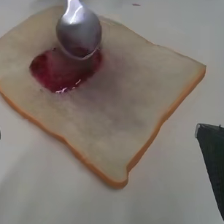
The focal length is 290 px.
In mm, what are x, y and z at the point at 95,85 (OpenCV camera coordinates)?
(-11, -17, 185)

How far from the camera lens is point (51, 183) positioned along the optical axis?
0.525ft

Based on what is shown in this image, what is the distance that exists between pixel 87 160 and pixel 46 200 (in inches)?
1.21

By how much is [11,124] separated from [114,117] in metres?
0.067

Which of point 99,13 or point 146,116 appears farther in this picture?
point 99,13

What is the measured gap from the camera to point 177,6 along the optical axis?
0.861ft

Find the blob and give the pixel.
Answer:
[58,71]

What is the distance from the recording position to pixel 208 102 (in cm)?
20.5

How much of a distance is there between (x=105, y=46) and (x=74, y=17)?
31 mm

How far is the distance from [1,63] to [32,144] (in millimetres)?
64

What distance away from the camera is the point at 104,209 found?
15.5cm

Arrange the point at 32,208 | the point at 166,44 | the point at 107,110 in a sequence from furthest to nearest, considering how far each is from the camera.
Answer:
the point at 166,44
the point at 107,110
the point at 32,208

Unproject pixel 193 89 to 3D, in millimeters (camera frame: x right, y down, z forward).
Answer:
(56, -16, 210)

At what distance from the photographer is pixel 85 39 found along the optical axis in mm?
195

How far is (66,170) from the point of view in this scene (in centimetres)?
16.6

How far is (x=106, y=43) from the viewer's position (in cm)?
20.9

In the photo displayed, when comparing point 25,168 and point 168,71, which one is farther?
point 168,71

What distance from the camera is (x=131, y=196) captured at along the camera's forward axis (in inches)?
6.33
